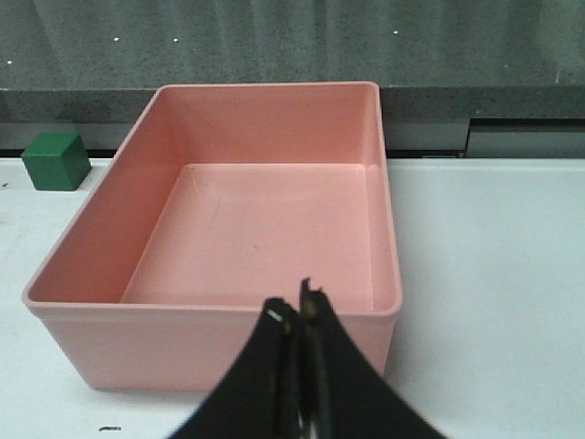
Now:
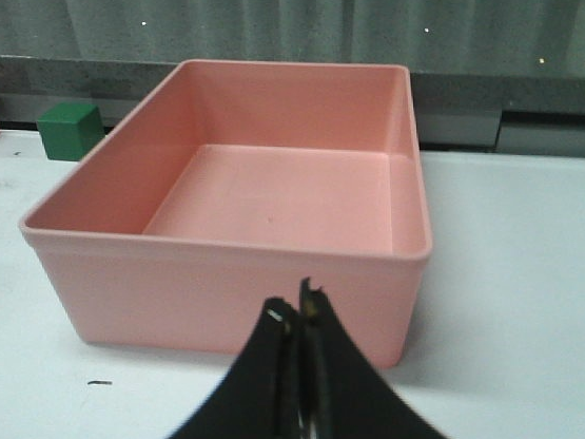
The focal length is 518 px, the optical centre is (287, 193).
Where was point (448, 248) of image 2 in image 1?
[423, 264]
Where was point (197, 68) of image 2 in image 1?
[174, 93]
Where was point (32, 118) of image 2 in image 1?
[15, 144]
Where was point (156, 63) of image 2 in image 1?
[134, 90]
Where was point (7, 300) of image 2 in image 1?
[15, 347]
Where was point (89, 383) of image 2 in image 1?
[100, 430]
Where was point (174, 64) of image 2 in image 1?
[151, 90]
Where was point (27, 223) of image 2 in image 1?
[30, 295]
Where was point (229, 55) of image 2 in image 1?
[204, 75]
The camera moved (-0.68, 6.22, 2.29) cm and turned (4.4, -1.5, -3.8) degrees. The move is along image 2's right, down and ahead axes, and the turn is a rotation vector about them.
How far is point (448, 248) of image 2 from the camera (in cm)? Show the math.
Match in image 1: (423, 264)
Lens distortion: small
With the camera's turn undone = (423, 264) rotated by (-4.4, 1.5, 3.8) degrees = (433, 315)
Parallax in y = 315 - 248 = 67 px
Pixels from centre = 315 - 193 = 122 px
Depth = (focal length * move down - pixels from centre * move ahead) / parallax = (518 * 6.22 - 122 * 2.29) / 67 = (3221.96 - 279.38) / 67 = 2942.58 / 67 = 43.9 cm
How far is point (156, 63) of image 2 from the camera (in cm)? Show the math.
Match in image 1: (134, 90)
Lens distortion: small
With the camera's turn undone = (134, 90) rotated by (-4.4, 1.5, 3.8) degrees = (156, 122)
Parallax in y = 122 - 63 = 59 px
Pixels from centre = 122 - 193 = -71 px
Depth = (focal length * move down - pixels from centre * move ahead) / parallax = (518 * 6.22 - (-71) * 2.29) / 59 = (3221.96 - (-162.59)) / 59 = 3384.55 / 59 = 57.4 cm
